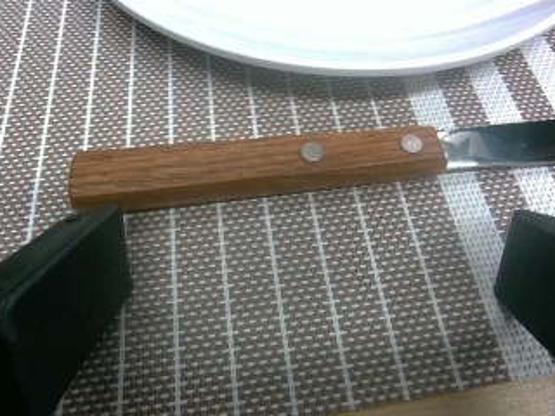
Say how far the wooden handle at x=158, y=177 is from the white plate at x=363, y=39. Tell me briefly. Just about 7.8 centimetres.
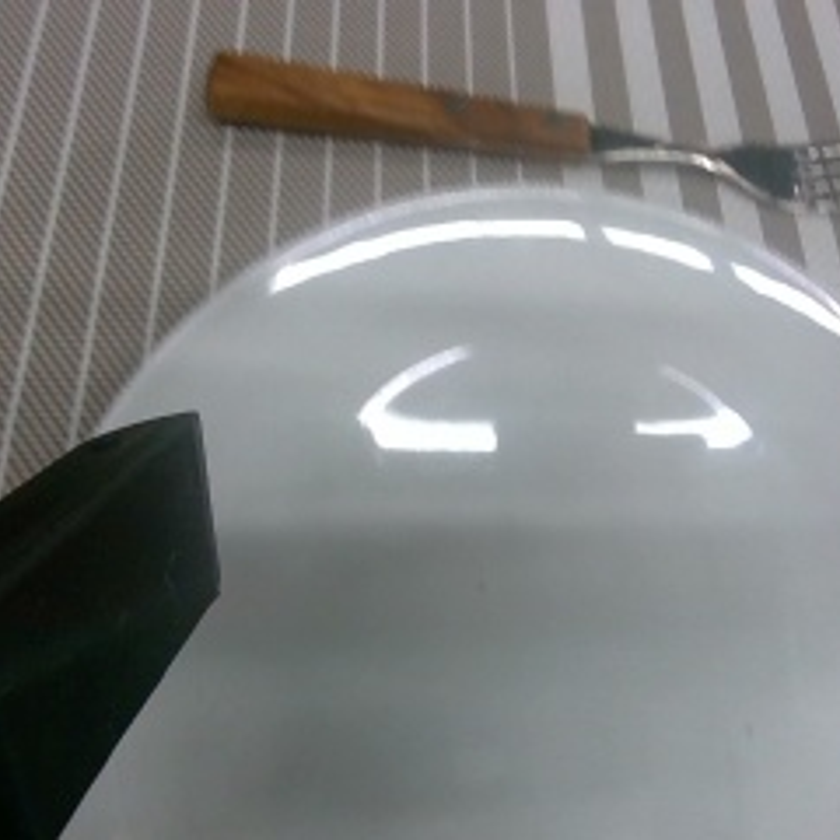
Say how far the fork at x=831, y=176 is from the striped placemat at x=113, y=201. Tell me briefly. Just about 19.8 centimetres.
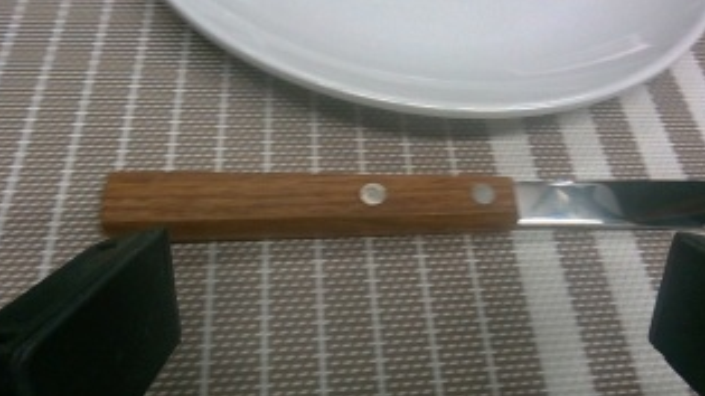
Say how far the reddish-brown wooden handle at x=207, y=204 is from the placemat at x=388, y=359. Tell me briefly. Just about 5.4 centimetres.
